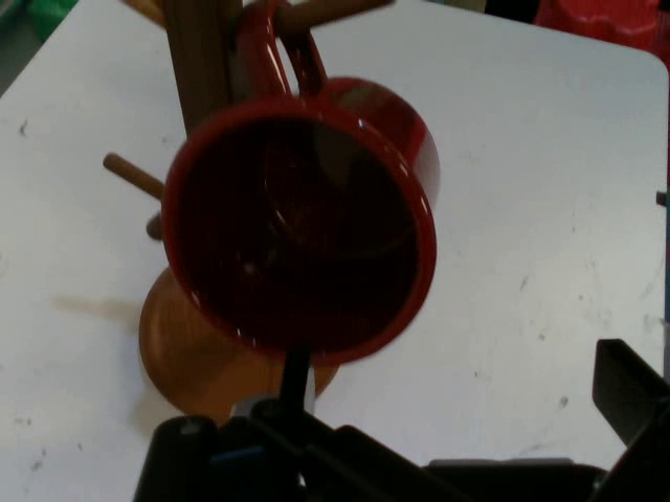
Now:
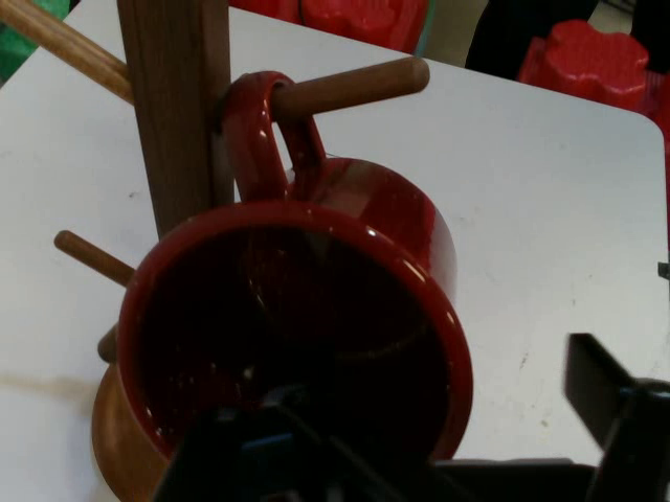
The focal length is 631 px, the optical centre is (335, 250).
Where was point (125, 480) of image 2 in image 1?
[168, 382]
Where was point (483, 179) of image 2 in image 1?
[491, 118]
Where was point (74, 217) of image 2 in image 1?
hidden
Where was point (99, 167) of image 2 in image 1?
[134, 116]
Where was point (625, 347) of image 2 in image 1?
[621, 269]
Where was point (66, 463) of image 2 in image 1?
[117, 370]
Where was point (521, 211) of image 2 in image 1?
[527, 147]
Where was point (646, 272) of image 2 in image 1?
[645, 201]
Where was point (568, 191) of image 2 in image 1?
[573, 128]
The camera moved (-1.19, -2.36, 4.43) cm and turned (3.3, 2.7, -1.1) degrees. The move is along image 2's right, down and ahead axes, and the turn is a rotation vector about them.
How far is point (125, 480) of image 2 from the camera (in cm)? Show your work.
Same point in image 1: (168, 382)
Lens distortion: small
With the camera's turn undone = (168, 382) rotated by (-3.3, -2.7, 1.1) degrees = (130, 419)
Parallax in y = 419 − 480 = -61 px
Pixels from centre = 419 − 250 = 169 px
Depth = (focal length × move down − pixels from centre × move ahead) / parallax = (631 × (-2.36) − 169 × 4.43) / (-61) = (-1489.16 − 748.67) / (-61) = -2237.83 / (-61) = 36.7 cm
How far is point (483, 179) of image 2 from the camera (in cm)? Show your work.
Same point in image 1: (491, 118)
Lens distortion: small
With the camera's turn undone = (491, 118) rotated by (-3.3, -2.7, 1.1) degrees = (460, 159)
Parallax in x = 460 − 483 = -23 px
Pixels from centre = 460 − 335 = 125 px
Depth = (focal length × move right − pixels from centre × move ahead) / parallax = (631 × (-1.19) − 125 × 4.43) / (-23) = (-750.89 − 553.75) / (-23) = -1304.64 / (-23) = 56.7 cm
